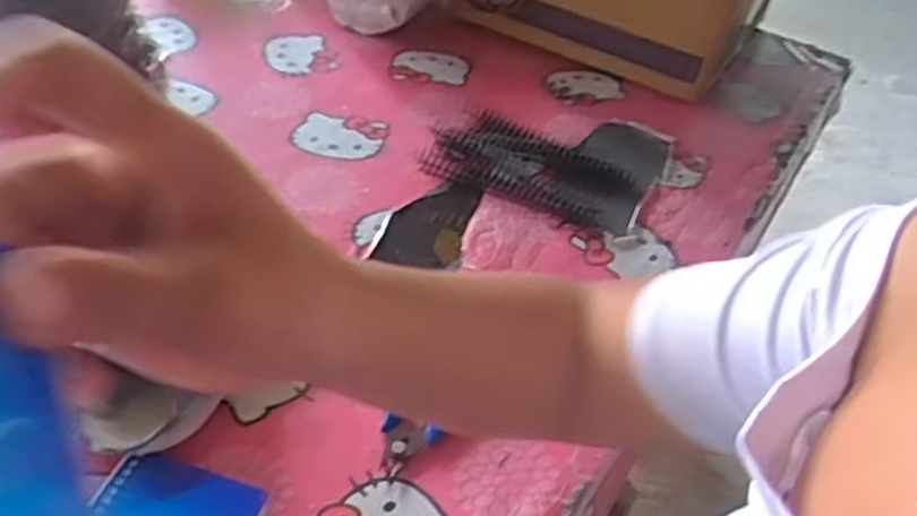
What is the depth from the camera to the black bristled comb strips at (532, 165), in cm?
73.2
